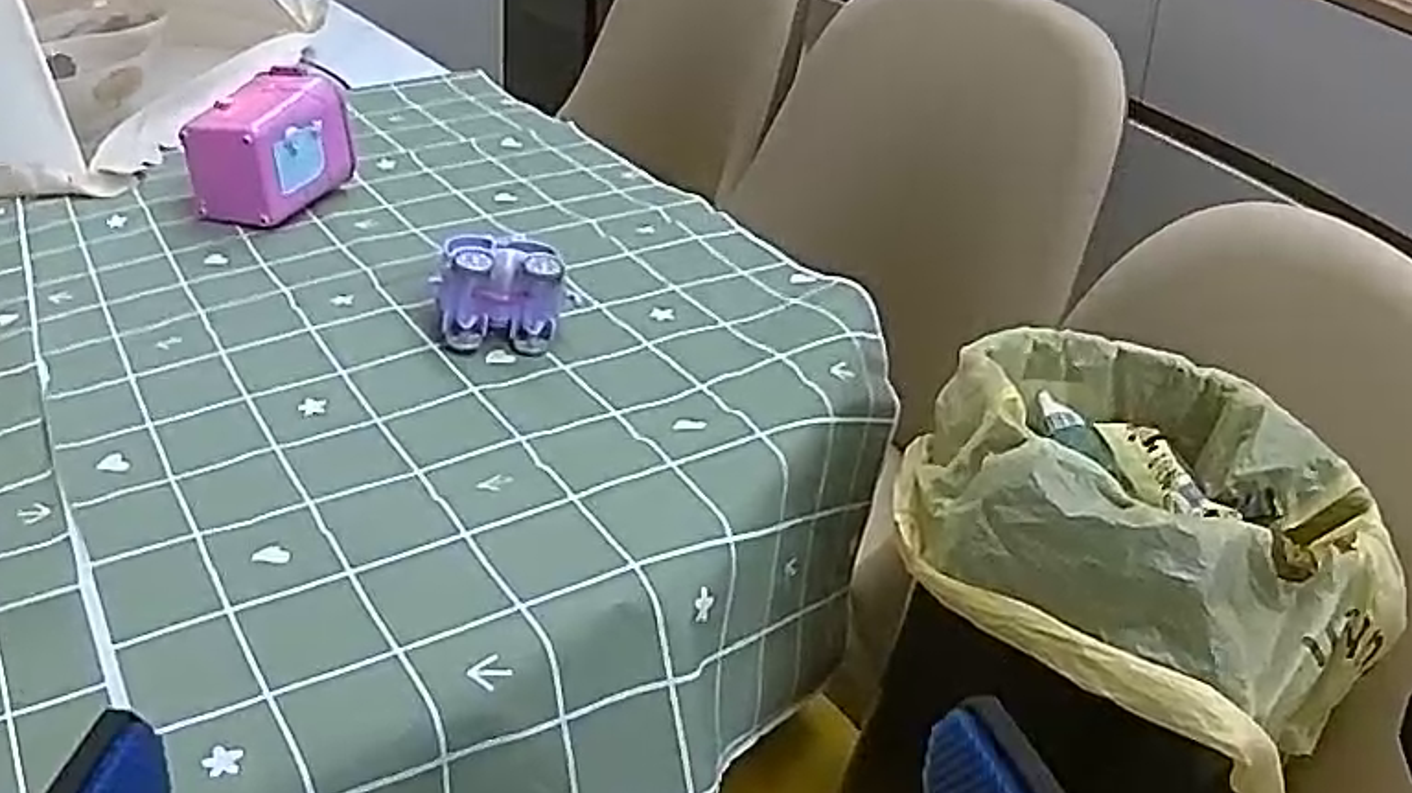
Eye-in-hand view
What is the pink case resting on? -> A table with a green checked tablecloth
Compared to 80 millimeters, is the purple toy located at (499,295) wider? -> no
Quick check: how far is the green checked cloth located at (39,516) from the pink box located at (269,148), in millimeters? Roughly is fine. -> roughly 301 millimeters
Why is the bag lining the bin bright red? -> The bag lining the bin is actually pale yellow, not red.
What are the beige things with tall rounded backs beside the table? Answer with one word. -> Chairs
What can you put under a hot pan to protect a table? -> A trivet or heatproof mat
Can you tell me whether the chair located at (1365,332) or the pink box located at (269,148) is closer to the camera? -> the chair
